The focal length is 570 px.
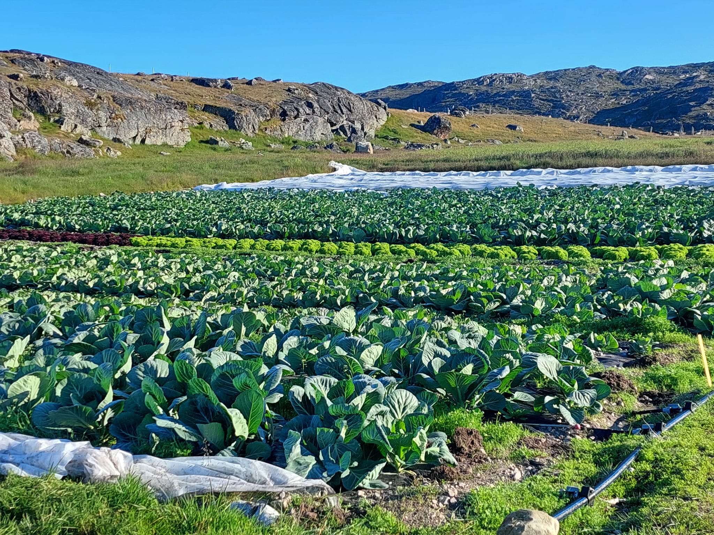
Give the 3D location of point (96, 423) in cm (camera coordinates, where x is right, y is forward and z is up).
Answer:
(-189, 412, -114)

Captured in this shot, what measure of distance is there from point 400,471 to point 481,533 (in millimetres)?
808

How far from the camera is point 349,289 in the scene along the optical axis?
8.81 meters

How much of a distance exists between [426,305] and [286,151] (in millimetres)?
62860

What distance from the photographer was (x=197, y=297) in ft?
31.3

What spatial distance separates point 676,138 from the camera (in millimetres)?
71562

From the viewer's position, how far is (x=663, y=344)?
261 inches

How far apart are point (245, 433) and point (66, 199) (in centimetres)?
2727

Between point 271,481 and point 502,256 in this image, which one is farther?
point 502,256

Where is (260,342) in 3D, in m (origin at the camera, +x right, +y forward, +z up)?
(-0.93, 5.48, -0.73)

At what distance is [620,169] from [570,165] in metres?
5.73

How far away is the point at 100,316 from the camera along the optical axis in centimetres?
716

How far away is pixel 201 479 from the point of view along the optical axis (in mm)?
3273

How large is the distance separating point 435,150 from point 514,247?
5063 cm

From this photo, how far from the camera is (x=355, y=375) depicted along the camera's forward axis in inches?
187

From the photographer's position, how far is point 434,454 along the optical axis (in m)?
3.81

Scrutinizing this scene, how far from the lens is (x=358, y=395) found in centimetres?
414

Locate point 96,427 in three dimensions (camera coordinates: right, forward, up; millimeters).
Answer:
(-1896, 4121, -1162)

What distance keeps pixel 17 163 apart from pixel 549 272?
44632 millimetres

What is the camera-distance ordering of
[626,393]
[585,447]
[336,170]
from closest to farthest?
[585,447]
[626,393]
[336,170]

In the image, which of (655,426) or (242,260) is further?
(242,260)

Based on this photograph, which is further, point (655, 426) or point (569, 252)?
point (569, 252)

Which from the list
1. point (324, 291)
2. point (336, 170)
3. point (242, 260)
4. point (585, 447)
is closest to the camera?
point (585, 447)
